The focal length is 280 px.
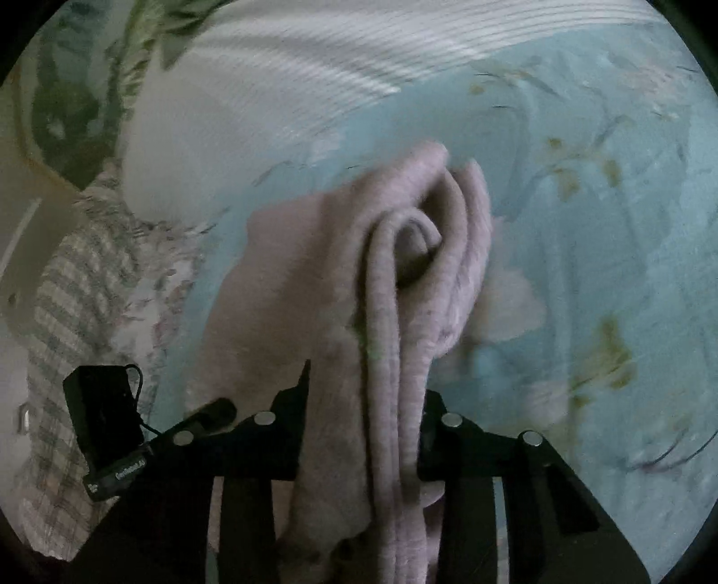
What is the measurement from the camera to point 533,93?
13.8 cm

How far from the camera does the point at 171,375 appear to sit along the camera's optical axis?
0.498 metres

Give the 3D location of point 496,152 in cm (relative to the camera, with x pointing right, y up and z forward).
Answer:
(9.9, 9.9, 15.7)

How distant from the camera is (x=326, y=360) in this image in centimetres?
8.0

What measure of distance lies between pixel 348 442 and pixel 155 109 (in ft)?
1.902

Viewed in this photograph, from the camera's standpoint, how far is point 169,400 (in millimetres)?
449

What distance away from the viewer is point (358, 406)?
73 millimetres

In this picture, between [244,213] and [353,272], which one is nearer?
[353,272]

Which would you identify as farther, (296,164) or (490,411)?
(296,164)

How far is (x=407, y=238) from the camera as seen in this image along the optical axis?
3.84 inches

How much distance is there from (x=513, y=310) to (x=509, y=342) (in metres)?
0.016

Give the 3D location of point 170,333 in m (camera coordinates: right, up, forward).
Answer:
(-0.473, -0.099, 0.593)

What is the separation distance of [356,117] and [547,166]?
0.274m

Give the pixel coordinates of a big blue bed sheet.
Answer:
(606, 225)

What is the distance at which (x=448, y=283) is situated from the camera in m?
0.095

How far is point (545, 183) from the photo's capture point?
0.123 meters

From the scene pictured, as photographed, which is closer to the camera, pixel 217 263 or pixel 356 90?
pixel 356 90

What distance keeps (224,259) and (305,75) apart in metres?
0.337

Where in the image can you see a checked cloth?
(76,288)
